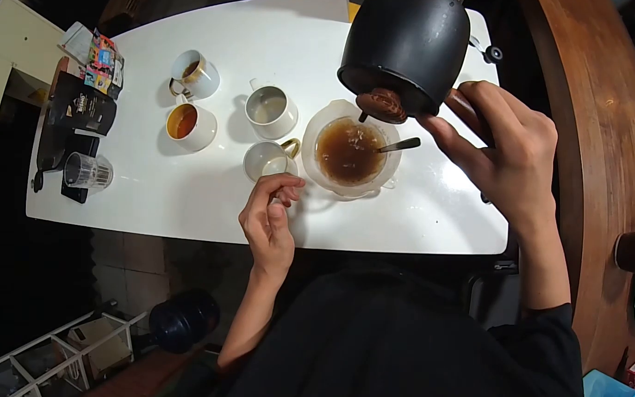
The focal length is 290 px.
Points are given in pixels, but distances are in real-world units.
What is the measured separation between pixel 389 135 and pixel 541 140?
223mm

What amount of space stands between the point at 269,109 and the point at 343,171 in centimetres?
26.2

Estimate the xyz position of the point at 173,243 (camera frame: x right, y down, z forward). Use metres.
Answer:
(-0.865, 0.258, 1.541)

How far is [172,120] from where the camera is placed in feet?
1.67

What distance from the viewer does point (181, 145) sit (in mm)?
560

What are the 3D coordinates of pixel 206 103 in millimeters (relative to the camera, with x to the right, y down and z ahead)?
(-246, -212, 572)

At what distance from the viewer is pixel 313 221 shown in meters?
0.52

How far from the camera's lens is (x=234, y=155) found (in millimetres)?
565

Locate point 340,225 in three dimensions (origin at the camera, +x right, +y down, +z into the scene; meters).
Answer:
(0.041, 0.048, 0.505)

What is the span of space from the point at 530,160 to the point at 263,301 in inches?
13.20

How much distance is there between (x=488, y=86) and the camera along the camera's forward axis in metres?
0.15

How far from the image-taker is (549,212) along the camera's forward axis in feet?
0.60

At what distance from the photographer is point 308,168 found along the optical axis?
1.148 ft

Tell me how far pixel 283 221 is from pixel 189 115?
0.40 m

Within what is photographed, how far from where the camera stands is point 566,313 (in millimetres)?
214

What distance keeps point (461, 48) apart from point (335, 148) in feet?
0.74

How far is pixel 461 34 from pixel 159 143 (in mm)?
618

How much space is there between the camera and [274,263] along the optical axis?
33.0cm
